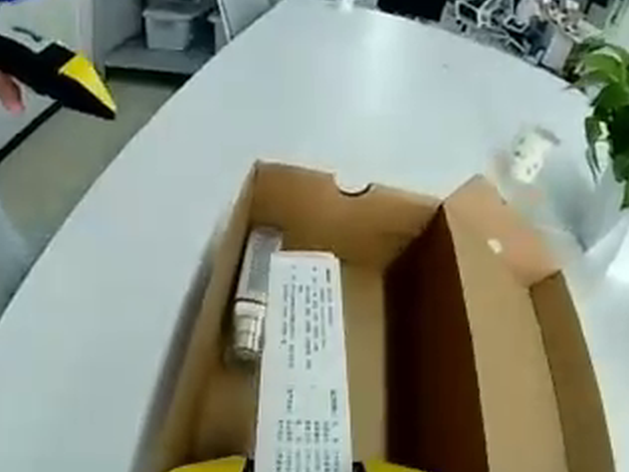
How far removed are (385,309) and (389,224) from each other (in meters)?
0.072

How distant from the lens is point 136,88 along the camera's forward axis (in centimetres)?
214.9

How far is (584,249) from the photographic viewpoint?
50.2 centimetres

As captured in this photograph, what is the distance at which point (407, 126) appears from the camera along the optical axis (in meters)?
0.632

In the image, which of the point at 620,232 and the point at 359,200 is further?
the point at 620,232

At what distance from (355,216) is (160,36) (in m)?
2.354

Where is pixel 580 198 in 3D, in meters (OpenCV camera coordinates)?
(0.456, -0.072, 0.618)

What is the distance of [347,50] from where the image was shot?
0.871m

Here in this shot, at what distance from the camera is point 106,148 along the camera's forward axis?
5.548ft

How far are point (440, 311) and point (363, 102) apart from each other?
47.2 centimetres

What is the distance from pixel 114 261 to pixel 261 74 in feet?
1.509

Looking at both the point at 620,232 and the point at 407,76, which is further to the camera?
the point at 407,76

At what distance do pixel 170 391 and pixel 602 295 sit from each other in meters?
0.499

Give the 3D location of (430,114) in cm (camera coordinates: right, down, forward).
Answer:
(20.3, -21.4, 69.7)

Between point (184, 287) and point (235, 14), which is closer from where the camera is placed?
point (184, 287)

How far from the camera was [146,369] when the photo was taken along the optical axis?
0.265m

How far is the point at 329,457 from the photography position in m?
0.102

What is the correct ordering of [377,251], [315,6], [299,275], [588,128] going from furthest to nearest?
[315,6], [588,128], [377,251], [299,275]

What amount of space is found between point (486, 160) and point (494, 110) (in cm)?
27.5

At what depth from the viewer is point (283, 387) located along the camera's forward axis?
0.386 feet

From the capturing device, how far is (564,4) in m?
4.558

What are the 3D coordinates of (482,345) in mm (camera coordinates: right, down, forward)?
(101, 64, 232)

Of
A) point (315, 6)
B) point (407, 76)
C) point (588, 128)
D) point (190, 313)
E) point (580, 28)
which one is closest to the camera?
point (190, 313)
